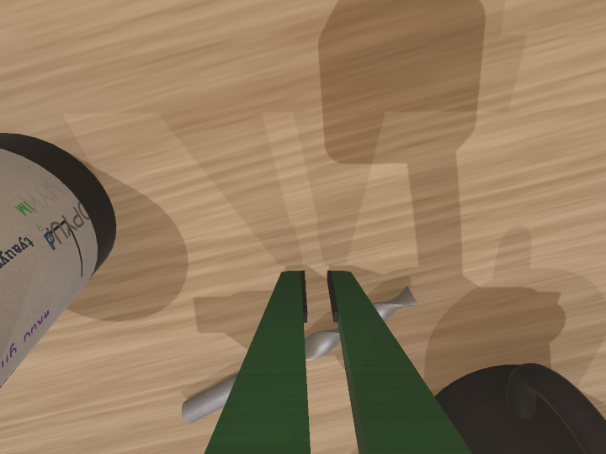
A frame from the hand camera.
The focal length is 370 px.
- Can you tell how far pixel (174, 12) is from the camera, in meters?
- Approx. 0.102 meters.
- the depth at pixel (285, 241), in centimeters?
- Approx. 13.5 centimeters.
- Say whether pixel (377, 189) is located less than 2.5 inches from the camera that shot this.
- No.
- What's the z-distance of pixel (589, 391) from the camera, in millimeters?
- Approx. 180 millimeters.
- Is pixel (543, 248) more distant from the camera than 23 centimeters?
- No.
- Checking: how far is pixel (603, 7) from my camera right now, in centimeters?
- Approx. 10.7 centimeters.
